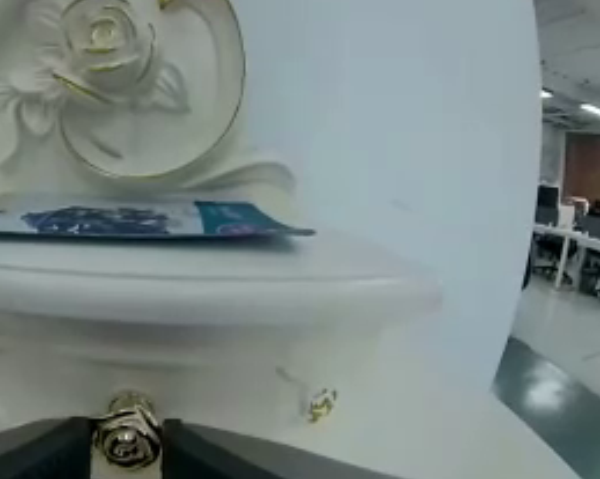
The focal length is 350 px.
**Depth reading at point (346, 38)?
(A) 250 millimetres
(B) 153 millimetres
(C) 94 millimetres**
(A)

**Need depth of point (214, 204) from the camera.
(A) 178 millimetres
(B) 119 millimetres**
(A)

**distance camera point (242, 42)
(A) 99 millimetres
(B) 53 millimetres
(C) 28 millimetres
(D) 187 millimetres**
(D)

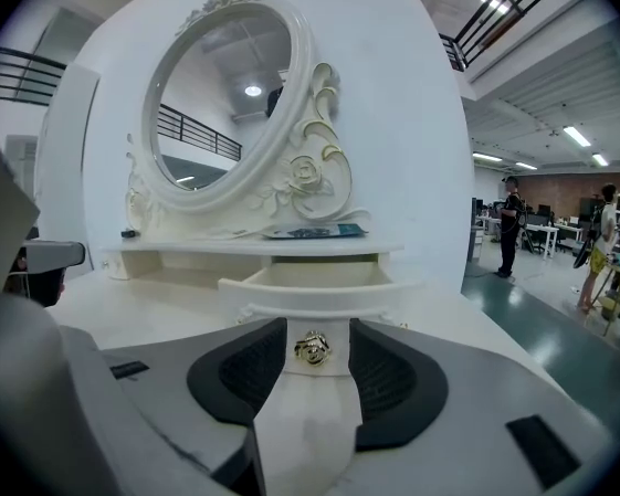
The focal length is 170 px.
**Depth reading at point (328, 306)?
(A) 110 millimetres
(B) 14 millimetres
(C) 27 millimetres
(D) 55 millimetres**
(A)

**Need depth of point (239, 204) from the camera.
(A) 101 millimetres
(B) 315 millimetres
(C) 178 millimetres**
(B)

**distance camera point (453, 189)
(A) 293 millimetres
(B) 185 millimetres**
(A)

